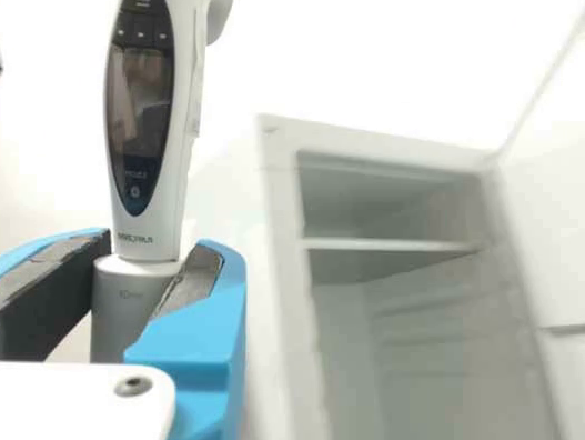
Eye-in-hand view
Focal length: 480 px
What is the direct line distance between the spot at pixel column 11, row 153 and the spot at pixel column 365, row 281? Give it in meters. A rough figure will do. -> 1.08 meters
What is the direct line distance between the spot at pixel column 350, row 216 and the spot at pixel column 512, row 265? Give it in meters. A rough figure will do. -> 0.22 meters
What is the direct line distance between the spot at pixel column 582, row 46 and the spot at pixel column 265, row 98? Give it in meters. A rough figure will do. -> 0.61 meters
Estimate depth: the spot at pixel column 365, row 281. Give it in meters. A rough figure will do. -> 0.72 meters
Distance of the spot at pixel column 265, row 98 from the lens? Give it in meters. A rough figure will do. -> 0.89 meters
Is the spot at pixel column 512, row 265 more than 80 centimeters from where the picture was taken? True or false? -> false
